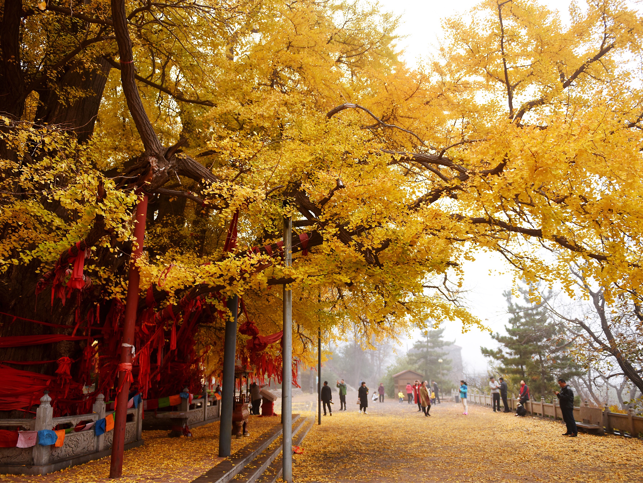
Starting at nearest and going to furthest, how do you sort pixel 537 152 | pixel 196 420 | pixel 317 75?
pixel 537 152, pixel 317 75, pixel 196 420

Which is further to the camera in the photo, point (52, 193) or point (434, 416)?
point (434, 416)

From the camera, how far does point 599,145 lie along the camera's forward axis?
227 inches

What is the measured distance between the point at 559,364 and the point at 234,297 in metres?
20.7

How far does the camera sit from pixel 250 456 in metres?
7.57

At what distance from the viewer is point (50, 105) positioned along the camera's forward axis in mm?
8604

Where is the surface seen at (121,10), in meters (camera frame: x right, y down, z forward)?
(-2.89, -3.33, 5.71)

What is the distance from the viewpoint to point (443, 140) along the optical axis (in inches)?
406

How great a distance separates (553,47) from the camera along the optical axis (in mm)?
8652

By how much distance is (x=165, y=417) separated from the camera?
1062 cm

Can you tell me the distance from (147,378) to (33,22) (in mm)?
8014

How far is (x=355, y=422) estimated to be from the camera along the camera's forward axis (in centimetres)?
1540

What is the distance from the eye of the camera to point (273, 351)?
34.8ft

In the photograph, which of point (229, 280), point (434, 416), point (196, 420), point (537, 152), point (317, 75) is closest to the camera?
point (537, 152)

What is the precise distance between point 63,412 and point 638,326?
604 inches

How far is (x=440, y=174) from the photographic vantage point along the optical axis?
25.0ft

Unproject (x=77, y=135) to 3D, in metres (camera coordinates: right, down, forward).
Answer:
(-5.21, -2.25, 8.42)

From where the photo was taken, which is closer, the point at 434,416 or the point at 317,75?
the point at 317,75

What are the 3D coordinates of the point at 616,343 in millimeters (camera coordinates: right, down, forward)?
(9319, 3216, 12889)

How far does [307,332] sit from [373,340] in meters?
38.7

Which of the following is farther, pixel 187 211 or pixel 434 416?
pixel 434 416

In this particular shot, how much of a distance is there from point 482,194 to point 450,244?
121 cm

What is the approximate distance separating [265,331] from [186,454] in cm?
581
